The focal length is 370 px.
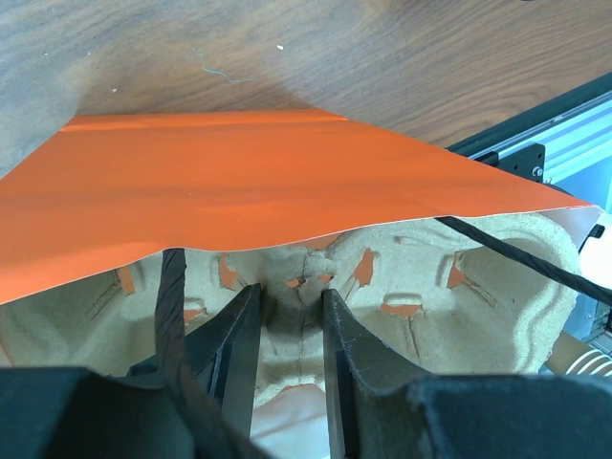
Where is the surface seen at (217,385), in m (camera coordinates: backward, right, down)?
(-0.074, -0.019, 0.030)

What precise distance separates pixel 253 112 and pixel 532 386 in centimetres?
31.5

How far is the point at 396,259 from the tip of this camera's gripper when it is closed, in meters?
0.07

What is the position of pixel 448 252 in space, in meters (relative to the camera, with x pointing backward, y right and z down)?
(-0.181, 0.067, 0.010)

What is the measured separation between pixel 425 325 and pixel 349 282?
46 millimetres

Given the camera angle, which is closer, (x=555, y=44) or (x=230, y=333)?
(x=230, y=333)

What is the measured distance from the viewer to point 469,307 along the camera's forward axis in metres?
0.18

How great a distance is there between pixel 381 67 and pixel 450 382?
377 mm

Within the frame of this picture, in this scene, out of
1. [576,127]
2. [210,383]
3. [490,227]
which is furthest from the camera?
[576,127]

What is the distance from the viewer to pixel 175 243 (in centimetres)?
10.8

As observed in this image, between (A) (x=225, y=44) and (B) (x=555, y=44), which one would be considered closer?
(A) (x=225, y=44)

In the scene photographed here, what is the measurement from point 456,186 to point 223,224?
93 mm

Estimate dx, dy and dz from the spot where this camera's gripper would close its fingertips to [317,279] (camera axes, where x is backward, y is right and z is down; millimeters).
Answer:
(7, 10, -7)

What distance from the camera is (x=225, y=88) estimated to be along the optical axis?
319 millimetres

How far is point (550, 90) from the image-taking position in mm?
462

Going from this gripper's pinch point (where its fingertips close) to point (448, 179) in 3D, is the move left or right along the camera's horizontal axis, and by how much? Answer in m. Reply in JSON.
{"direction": "right", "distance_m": 0.066}

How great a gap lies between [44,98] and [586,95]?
0.61m

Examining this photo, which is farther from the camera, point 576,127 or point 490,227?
point 576,127

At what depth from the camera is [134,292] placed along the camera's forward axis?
7.20 inches

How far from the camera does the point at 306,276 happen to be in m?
0.14

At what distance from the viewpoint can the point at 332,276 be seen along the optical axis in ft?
0.48

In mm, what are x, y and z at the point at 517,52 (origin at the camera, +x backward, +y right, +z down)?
(-416, 232, -204)

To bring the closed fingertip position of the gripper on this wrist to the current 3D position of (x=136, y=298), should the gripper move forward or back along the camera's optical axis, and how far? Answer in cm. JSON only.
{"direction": "forward", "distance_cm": 3.6}

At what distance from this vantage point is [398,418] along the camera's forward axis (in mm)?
38

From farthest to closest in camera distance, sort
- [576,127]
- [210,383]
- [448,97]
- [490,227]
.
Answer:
[576,127], [448,97], [490,227], [210,383]

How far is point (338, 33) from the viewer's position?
1.093 feet

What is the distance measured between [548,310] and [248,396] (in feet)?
0.41
